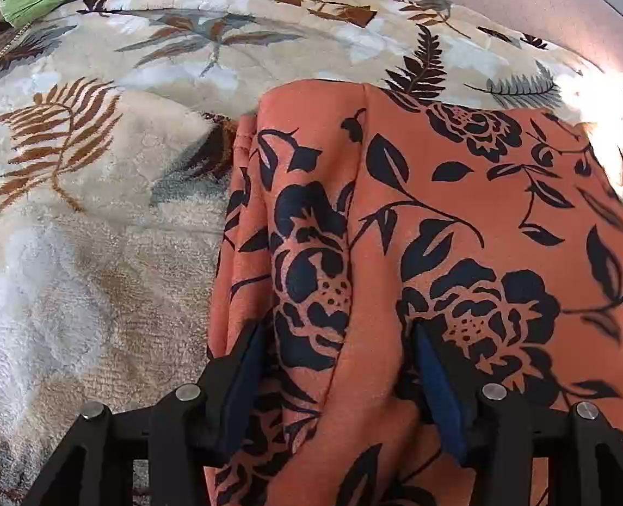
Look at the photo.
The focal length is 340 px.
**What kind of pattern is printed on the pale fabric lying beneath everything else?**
Leaves and fern fronds

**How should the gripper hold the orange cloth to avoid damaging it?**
Pinch it gently, without tugging

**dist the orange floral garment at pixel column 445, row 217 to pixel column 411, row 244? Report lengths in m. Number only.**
0.024

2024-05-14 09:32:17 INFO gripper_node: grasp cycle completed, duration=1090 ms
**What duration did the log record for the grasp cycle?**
1090 ms

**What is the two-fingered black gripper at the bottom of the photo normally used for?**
It is used to grasp, hold and move objects.

